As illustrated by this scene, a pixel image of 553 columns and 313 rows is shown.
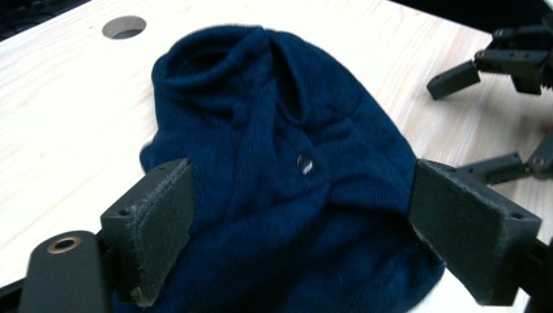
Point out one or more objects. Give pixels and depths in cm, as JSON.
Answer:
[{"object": "small dark button", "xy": [304, 162], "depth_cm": 18.8}]

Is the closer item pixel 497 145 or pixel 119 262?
pixel 119 262

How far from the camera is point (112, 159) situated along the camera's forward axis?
0.227 m

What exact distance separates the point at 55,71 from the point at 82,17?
0.328ft

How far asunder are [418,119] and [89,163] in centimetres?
28.9

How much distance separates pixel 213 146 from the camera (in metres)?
0.197

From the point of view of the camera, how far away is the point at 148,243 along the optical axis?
7.0 cm

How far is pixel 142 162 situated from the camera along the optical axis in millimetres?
217

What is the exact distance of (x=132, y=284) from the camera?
0.070 meters

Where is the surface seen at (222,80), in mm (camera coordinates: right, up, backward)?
(-39, 55, -202)

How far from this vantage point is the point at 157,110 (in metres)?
0.231

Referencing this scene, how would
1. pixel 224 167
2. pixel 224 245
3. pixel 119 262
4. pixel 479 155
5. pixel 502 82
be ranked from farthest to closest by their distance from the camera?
pixel 502 82, pixel 479 155, pixel 224 167, pixel 224 245, pixel 119 262

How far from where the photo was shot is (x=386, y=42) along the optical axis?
332mm

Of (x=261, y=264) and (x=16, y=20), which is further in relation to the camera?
(x=16, y=20)

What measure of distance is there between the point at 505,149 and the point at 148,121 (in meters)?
0.318

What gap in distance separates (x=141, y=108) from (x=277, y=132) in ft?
0.466

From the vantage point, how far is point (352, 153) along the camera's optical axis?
20.0 centimetres

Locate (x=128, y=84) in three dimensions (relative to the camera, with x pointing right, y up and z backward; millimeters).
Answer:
(-146, 72, -278)
